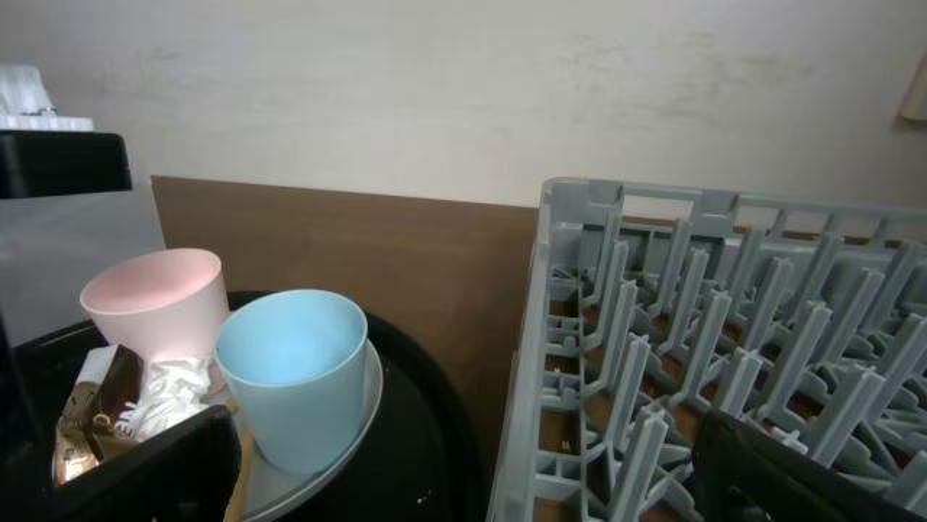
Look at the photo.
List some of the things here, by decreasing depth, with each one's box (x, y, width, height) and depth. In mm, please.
1. gray plastic dish rack: [488, 178, 439, 344]; 405 mm
2. crumpled white wrapper: [132, 358, 78, 83]; 284 mm
3. light blue cup: [216, 290, 152, 184]; 281 mm
4. black round tray: [14, 313, 471, 208]; 279 mm
5. pink cup: [80, 248, 150, 116]; 262 mm
6. white plate: [210, 341, 172, 181]; 250 mm
7. brown snack wrapper: [52, 345, 91, 142]; 230 mm

